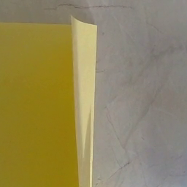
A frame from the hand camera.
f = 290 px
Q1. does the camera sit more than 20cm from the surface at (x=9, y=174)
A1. no

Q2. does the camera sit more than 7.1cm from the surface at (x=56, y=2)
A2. yes

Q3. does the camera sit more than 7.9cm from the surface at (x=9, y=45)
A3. yes

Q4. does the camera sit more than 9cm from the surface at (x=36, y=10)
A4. yes

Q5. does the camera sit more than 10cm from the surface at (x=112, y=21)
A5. yes

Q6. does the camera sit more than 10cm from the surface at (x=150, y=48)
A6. yes

